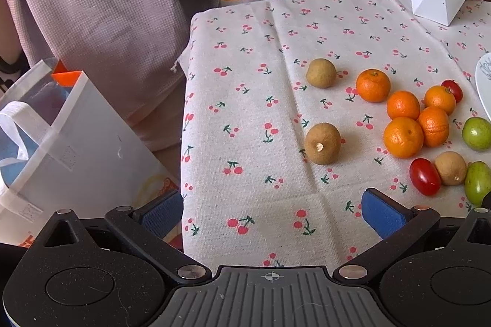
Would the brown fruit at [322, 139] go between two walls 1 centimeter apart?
no
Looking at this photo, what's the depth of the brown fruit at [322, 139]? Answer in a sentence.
The camera is 18.8 centimeters from the brown fruit at [322, 139].
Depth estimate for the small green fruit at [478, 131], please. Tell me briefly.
About 18.5 centimeters from the camera.
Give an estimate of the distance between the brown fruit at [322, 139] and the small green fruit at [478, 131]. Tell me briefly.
13.8 centimeters
